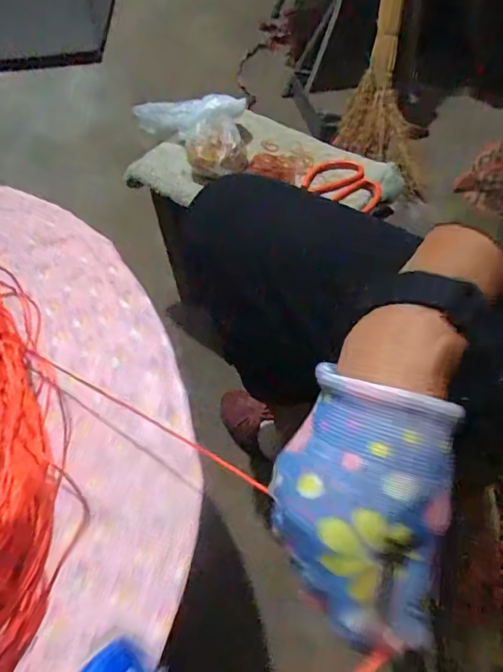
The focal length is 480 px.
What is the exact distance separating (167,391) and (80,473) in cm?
9.7

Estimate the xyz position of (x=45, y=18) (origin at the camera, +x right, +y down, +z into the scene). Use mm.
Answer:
(-573, -881, 1338)

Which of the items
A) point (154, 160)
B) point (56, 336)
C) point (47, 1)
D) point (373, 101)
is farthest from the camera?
point (47, 1)

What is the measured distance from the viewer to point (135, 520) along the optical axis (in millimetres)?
367

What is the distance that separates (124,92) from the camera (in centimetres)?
149.9

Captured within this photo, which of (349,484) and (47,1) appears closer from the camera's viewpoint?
(349,484)

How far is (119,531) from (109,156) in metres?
1.474

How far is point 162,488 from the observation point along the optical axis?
37.7 cm

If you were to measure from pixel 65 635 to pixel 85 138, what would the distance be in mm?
1524

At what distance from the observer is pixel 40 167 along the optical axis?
4.932 ft

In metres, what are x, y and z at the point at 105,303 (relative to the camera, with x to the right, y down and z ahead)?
(-0.145, -0.032, 0.476)

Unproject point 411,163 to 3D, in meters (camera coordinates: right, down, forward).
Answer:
(0.364, -0.392, 1.104)

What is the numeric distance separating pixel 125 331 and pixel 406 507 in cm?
31.7

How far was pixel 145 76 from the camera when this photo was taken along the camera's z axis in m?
1.480

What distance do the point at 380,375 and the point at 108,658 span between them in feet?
0.538

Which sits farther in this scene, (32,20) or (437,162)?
(32,20)

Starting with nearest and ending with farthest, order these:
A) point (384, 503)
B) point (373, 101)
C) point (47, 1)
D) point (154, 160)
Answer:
point (384, 503), point (154, 160), point (373, 101), point (47, 1)

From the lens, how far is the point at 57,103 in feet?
4.797

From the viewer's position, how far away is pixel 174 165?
2.285 feet

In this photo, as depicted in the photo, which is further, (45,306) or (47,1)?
(47,1)

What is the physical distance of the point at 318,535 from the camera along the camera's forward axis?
214 mm

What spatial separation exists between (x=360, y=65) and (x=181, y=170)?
28.80 inches

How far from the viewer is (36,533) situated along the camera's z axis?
35.7cm
